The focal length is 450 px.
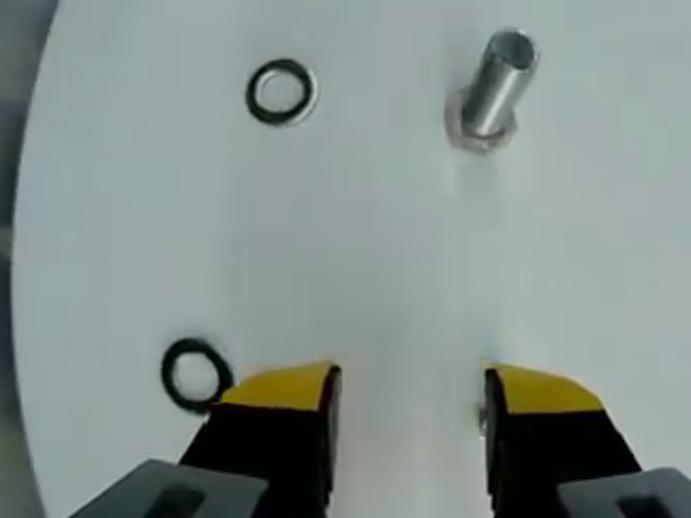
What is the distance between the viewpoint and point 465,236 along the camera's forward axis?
19.1 cm

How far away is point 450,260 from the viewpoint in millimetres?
190

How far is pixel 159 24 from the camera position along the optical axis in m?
0.21

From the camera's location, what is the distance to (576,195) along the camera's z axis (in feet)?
0.62

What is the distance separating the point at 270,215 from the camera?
19.7 centimetres

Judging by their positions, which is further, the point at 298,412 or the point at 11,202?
the point at 11,202

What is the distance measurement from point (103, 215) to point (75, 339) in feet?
0.21

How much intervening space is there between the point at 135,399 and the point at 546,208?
0.21 metres

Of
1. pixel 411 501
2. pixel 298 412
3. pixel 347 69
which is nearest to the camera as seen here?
pixel 298 412

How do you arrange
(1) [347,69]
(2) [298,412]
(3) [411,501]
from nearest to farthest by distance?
(2) [298,412], (3) [411,501], (1) [347,69]

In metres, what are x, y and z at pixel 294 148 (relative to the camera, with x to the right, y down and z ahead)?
(-0.024, -0.049, 0.199)

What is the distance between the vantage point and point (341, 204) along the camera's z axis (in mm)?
196

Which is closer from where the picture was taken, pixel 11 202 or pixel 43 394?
pixel 43 394

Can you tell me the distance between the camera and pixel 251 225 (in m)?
0.20

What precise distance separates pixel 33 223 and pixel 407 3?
0.767 feet

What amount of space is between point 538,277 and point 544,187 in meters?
0.04

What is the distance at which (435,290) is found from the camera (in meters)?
0.19

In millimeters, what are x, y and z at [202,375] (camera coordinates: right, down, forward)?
(-63, 53, 191)

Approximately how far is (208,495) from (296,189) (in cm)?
15.2

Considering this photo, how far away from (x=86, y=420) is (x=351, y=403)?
0.13 metres

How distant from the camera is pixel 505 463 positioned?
75 mm

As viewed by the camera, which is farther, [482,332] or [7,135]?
[7,135]

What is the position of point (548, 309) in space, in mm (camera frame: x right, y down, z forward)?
(88, 25, 185)
